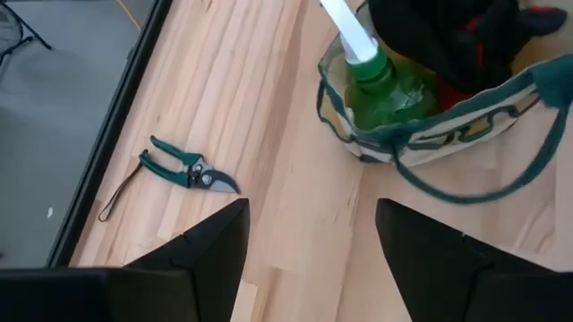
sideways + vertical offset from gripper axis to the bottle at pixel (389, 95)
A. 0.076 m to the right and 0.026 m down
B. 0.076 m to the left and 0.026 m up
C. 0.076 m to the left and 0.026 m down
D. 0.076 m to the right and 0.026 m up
D
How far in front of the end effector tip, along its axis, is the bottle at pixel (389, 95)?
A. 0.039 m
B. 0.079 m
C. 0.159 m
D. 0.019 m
C
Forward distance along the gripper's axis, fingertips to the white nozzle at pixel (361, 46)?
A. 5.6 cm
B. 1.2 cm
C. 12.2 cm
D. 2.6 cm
C
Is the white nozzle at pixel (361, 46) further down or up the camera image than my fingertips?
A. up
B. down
A
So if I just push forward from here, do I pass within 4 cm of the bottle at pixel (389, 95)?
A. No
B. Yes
A
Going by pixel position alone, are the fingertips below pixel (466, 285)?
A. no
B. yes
A
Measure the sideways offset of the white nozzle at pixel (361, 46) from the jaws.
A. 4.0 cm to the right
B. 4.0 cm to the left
A
